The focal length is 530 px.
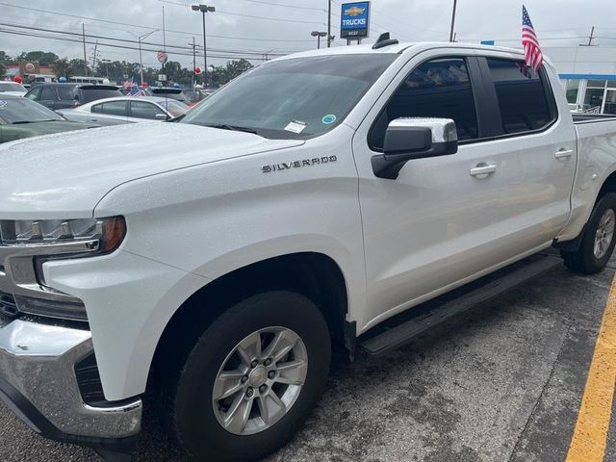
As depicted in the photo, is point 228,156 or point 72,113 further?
point 72,113

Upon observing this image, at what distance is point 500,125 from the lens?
11.1 feet

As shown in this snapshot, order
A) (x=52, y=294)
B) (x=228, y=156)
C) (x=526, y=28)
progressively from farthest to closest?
(x=526, y=28), (x=228, y=156), (x=52, y=294)

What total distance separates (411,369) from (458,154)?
52.7 inches

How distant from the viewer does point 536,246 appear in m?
4.07

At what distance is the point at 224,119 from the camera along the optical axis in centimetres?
302

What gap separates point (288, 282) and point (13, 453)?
149 cm

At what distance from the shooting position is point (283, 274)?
96.4 inches

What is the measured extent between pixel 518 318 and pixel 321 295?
215cm

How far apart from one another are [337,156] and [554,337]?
2404 mm

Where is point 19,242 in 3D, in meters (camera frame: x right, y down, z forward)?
(-0.99, 0.04, 1.82)

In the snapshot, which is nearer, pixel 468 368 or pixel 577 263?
pixel 468 368

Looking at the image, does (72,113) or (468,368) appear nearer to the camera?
(468,368)

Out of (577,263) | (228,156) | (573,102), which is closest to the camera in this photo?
(228,156)

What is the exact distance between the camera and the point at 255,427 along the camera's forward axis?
2377mm

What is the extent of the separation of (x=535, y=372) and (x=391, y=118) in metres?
1.84

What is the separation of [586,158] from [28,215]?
13.1 ft

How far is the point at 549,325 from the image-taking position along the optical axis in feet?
13.0

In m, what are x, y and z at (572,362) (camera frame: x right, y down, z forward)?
(1.71, 0.85, 3.43)

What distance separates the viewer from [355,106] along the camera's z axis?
259 cm

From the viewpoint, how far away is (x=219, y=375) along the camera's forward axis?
7.04 ft

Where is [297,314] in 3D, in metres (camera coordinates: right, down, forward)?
(-0.04, 0.37, 2.35)

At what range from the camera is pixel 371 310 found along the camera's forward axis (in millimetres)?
2725
